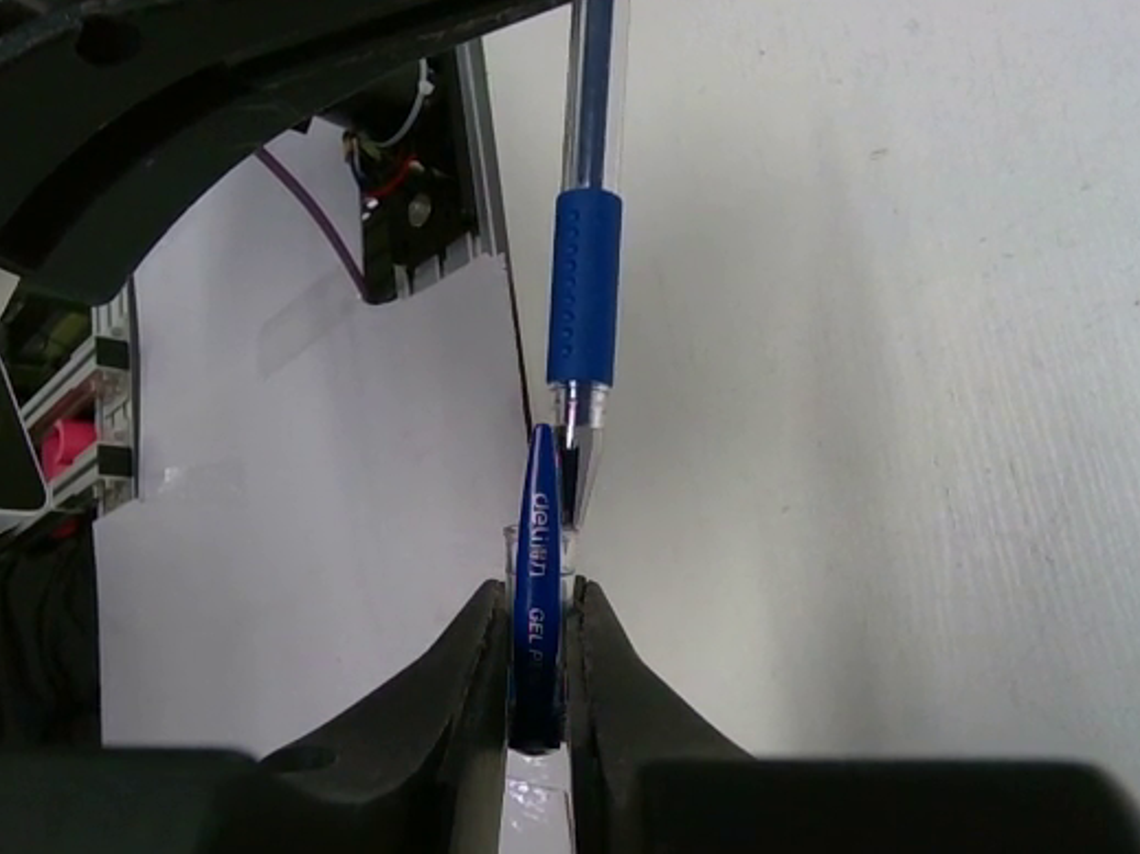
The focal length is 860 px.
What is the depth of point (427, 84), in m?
0.499
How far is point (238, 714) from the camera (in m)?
0.644
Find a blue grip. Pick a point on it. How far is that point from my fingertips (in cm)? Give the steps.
Where the fingertips would meet: at (544, 603), depth ≈ 14.9 cm
Blue grip: at (587, 214), depth ≈ 12.8 cm
Ahead = object depth - fingertip depth = 12.8 - 14.9 = -2.1 cm
Right of the fingertips ≈ 0.7 cm
Down from the fingertips ≈ -6.0 cm
Distance = √(ahead² + right² + down²) = √((-2.1)² + 0.7² + (-6.0)²) = 6.4 cm
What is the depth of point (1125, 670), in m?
0.270
